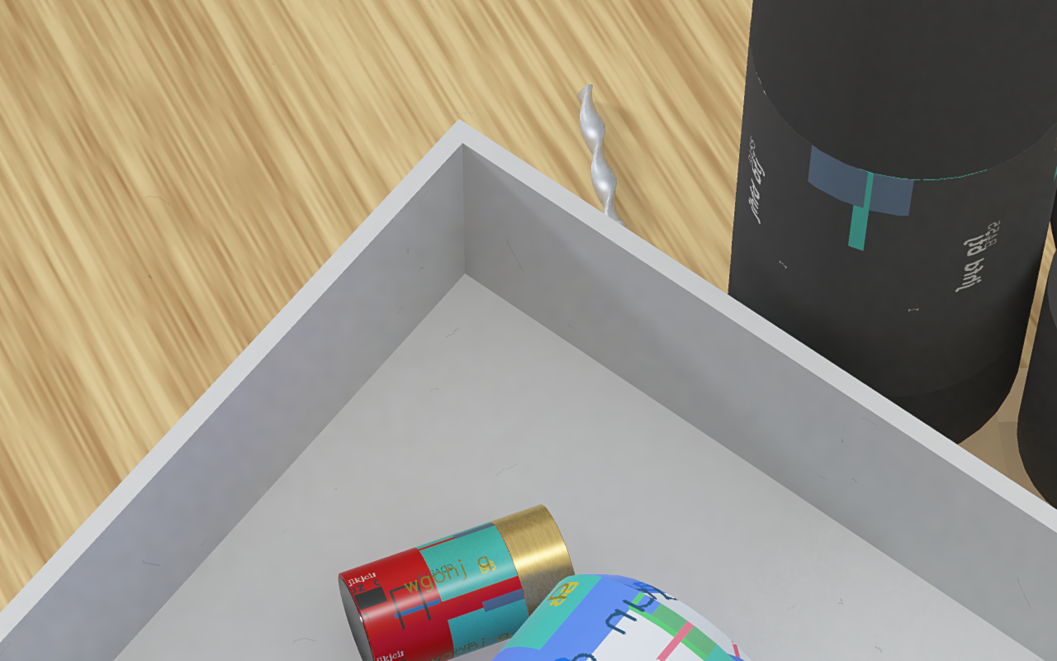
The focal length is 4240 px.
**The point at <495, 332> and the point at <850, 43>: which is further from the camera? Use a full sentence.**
Measured from the camera, the farther of the point at <495, 332> and the point at <850, 43> is the point at <495, 332>.

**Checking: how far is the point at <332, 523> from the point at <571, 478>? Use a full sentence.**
Between the point at <332, 523> and the point at <571, 478>, the distance is 0.2 feet.

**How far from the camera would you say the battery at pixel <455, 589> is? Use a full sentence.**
The camera sees the battery at pixel <455, 589> at a depth of 3.8 feet.

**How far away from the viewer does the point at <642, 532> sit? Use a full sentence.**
Looking through the camera, the point at <642, 532> is about 4.0 feet away.

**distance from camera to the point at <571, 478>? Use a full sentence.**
From the viewpoint of this photo, the point at <571, 478> is 4.0 feet away.

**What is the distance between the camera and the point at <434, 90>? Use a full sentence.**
In camera coordinates, the point at <434, 90> has a depth of 4.3 feet.

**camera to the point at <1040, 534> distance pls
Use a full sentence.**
In this image, the depth of the point at <1040, 534> is roughly 3.8 feet.

